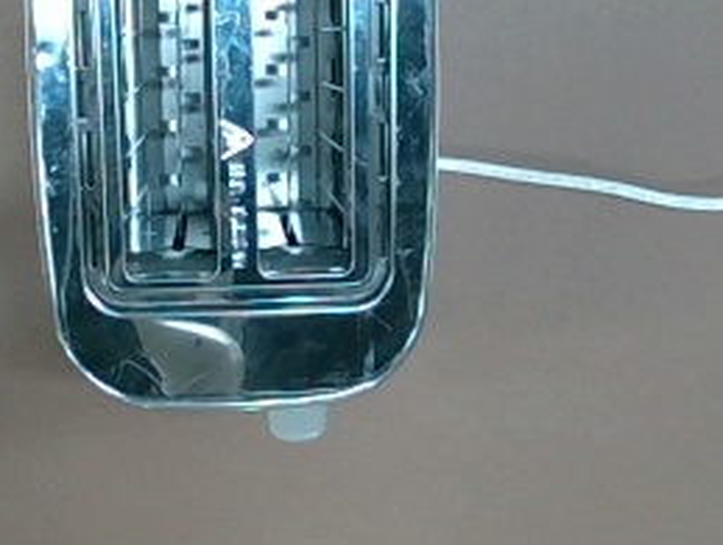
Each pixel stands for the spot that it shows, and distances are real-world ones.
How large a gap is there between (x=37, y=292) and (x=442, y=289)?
22.6 cm

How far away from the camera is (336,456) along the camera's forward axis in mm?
631

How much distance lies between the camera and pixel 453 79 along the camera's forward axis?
23.33 inches

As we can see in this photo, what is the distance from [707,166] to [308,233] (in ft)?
0.82

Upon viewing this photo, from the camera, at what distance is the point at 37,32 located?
0.39 meters

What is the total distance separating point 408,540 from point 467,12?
11.96 inches

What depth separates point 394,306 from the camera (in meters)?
0.43

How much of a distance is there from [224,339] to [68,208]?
3.13 inches

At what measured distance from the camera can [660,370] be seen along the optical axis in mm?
644

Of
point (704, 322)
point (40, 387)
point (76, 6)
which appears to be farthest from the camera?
point (704, 322)

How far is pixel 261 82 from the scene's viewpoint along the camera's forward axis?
0.49 meters

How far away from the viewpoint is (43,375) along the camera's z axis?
0.60 m

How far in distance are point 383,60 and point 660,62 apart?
249 mm

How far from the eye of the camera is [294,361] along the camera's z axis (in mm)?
430

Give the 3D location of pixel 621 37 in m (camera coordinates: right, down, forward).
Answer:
(0.140, -0.129, 0.600)

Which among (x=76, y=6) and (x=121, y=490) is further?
(x=121, y=490)

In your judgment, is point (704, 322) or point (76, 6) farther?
point (704, 322)

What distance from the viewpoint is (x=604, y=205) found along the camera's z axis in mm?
619

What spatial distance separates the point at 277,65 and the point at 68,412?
0.792ft

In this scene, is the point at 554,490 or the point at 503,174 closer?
the point at 503,174

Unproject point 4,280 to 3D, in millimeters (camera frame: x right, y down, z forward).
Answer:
(-198, 5, 583)

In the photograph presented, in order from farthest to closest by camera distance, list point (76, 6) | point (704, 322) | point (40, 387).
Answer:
point (704, 322) → point (40, 387) → point (76, 6)

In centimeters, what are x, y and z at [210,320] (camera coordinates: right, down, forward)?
(-5.9, 1.8, 42.1)
